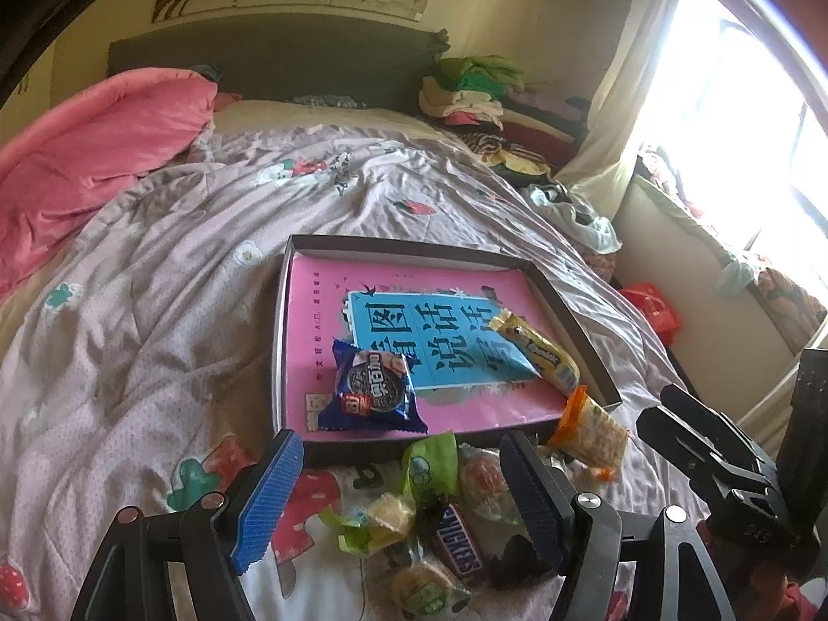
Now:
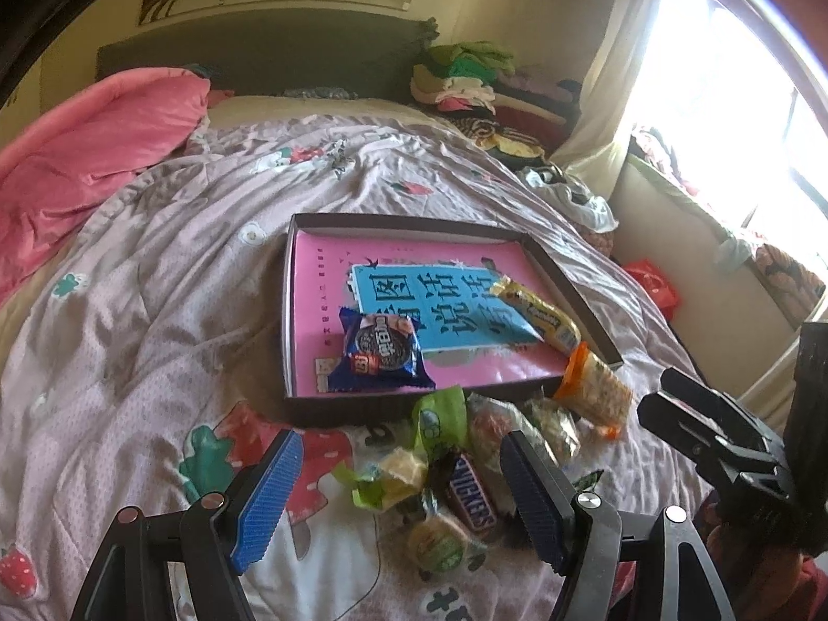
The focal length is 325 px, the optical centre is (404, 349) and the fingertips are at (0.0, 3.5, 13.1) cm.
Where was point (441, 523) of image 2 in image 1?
[426, 570]
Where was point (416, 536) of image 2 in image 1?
[400, 581]
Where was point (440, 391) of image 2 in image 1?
[431, 437]
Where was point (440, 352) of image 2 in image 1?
[435, 390]
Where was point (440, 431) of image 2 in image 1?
[429, 478]
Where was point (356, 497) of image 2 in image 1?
[342, 542]
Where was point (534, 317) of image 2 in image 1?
[533, 354]
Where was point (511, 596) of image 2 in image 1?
out of view
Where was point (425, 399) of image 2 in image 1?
[416, 445]
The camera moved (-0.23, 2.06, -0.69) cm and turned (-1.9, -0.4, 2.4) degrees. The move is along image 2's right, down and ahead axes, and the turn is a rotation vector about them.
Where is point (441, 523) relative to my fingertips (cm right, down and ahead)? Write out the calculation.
Same point in image 1: (426, 570)
Lens distortion: too large to triangulate
Depth by eye ≈ 15.9 cm
Right of the camera ≈ 2.0 cm
Down from the camera ≈ 9.5 cm
Offset = (right, down, depth) − fingertips = (2.0, 9.5, 15.9) − (0.0, 3.5, 13.1) = (2.0, 6.0, 2.8) cm
Between the fingers? no
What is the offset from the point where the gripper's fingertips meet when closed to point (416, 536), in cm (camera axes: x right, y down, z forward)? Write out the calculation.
Same point in image 1: (400, 581)
Lens distortion: too large to triangulate
Depth by eye ≈ 16.1 cm
Right of the camera ≈ 0.7 cm
Down from the camera ≈ 10.5 cm
Offset = (right, down, depth) − fingertips = (0.7, 10.5, 16.1) − (0.0, 3.5, 13.1) = (0.7, 7.0, 3.0) cm
Between the fingers? no
